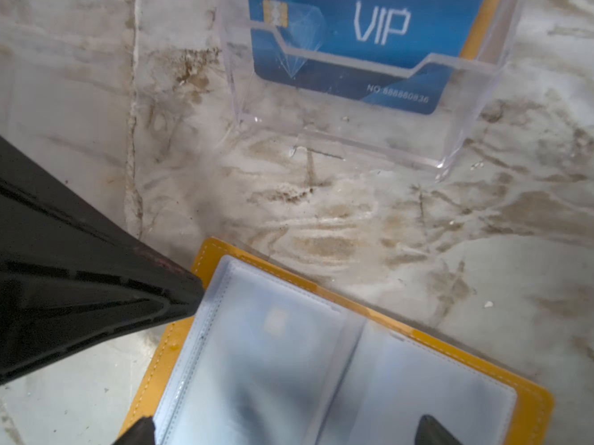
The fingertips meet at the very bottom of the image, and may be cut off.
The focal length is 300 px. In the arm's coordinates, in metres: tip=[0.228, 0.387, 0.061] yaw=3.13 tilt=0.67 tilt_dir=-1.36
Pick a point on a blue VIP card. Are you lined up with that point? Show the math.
Blue VIP card: at (383, 30)
Where the gripper would land if lowered vertically: (295, 406)
Gap right in the picture ≈ 0.039 m
Gap up in the picture ≈ 0.134 m
Picture right, in the arm's axes = (cos(yaw), sin(yaw)) = (cos(3.13), sin(3.13)) = (-1.000, 0.012)
Picture up, in the arm's axes = (-sin(yaw), cos(yaw)) = (-0.012, -1.000)
Move = gap right * picture right + gap up * picture up = 0.039 * (-1.000, 0.012) + 0.134 * (-0.012, -1.000) = (-0.041, -0.134) m
Goal = tip + move = (0.228, 0.387) + (-0.041, -0.134) = (0.187, 0.253) m
Distance to move = sqrt((-0.041)^2 + (-0.134)^2) = 0.140 m
Lined up (within 0.02 m)? 0.140 >= 0.02, so no
